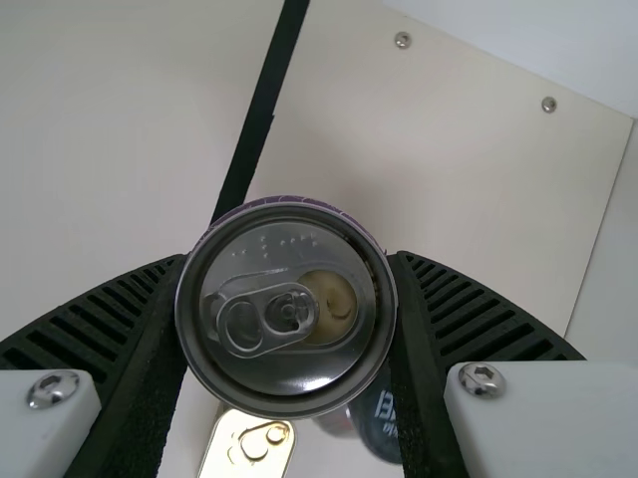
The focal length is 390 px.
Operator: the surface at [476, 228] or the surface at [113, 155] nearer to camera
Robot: The surface at [113, 155].
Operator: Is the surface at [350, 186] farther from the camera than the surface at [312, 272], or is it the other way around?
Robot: The surface at [350, 186].
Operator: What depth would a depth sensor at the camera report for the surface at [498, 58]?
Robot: 32.7 cm.
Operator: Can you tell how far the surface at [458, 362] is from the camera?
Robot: 7.5 cm.
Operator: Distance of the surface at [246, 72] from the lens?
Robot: 29.5 cm.
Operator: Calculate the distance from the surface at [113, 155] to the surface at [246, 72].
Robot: 11.6 cm.
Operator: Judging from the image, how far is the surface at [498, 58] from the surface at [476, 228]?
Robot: 14.5 cm.
